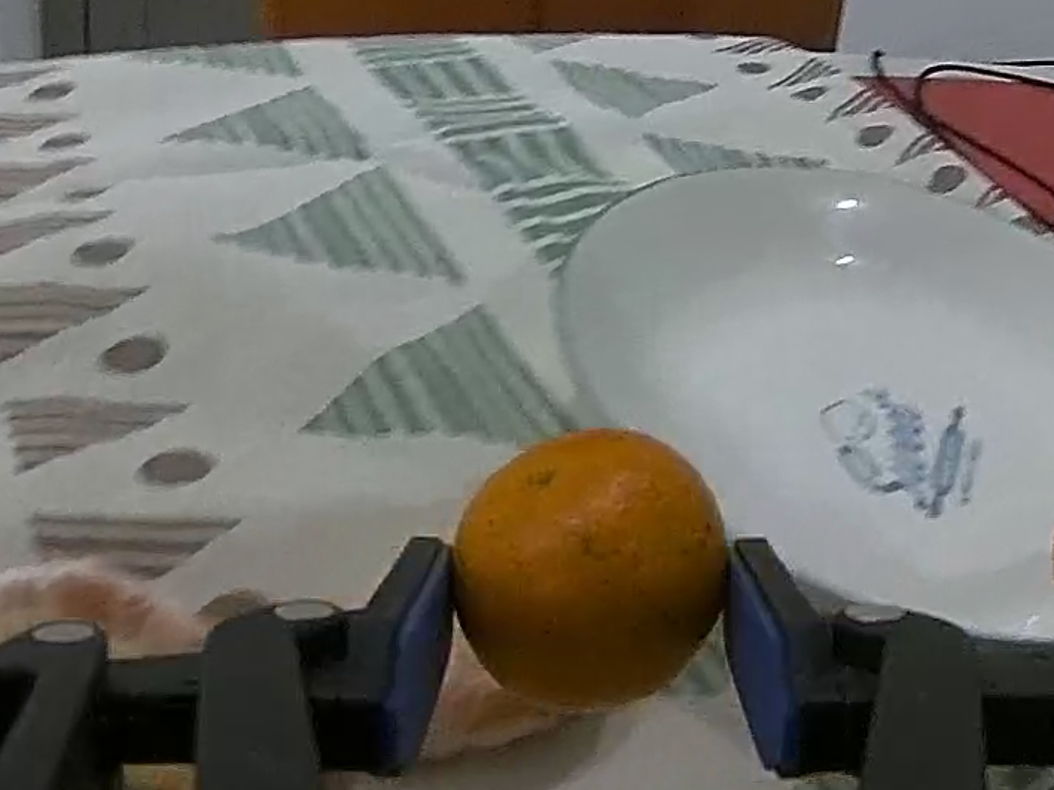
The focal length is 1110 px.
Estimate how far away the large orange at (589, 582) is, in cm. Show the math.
Real size ≈ 3.7 cm
Opposite edges: (589, 430), (589, 708)
Size in the image = 708 − 430 = 278 px
Depth = focal length × real size ÷ size in the image = 1110 × 3.7 ÷ 278 = 14.8 cm
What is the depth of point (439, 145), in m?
0.41
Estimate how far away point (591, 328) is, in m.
0.28
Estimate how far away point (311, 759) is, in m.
0.07
